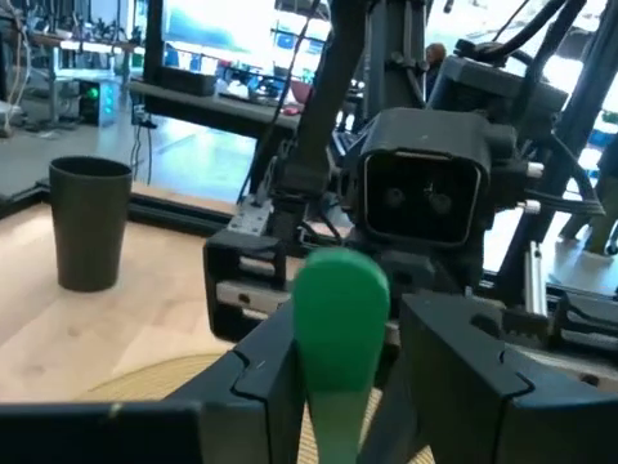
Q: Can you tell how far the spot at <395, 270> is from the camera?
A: 171 mm
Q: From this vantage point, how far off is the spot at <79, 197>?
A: 397 mm
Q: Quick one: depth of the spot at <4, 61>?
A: 3766 mm
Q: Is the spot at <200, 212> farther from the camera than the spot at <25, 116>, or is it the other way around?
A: the spot at <25, 116>
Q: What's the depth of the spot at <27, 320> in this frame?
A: 381 mm
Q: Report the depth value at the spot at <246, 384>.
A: 62 mm
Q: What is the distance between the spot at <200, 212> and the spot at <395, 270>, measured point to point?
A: 541 mm
